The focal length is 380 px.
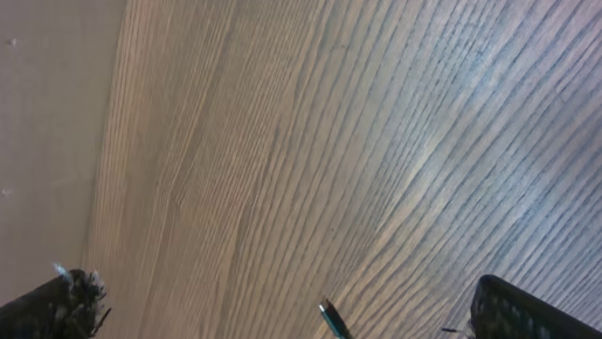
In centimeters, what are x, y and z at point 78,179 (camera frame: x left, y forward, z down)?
(31.0, 51.9, 1.4)

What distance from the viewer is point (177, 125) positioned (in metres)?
0.41

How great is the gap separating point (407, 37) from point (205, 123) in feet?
0.72

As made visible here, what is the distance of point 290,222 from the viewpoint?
34.8cm

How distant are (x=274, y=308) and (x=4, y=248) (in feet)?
1.26

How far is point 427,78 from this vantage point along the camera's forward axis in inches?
10.15

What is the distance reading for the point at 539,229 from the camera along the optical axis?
9.39 inches

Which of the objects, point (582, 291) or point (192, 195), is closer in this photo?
point (582, 291)

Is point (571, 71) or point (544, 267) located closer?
point (571, 71)

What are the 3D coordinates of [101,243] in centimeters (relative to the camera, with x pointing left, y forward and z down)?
(29.7, 55.8, 11.0)

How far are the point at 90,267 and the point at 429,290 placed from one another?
1.729ft

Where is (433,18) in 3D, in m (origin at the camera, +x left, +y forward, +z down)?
(-0.087, 0.248, -0.100)

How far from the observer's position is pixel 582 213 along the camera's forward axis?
22.5cm

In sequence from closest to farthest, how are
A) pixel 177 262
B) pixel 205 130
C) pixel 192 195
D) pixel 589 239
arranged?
1. pixel 589 239
2. pixel 205 130
3. pixel 192 195
4. pixel 177 262

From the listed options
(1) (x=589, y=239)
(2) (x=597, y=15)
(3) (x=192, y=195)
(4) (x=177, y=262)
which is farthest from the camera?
(4) (x=177, y=262)

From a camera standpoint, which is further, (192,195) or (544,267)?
(192,195)

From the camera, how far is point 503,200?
0.25 metres

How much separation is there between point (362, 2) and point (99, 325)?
24.51 inches

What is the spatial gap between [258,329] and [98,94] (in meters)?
0.35

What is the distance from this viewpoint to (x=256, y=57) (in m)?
0.34

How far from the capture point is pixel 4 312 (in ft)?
0.23

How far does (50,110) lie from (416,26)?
1.370ft

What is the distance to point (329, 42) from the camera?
0.29 metres
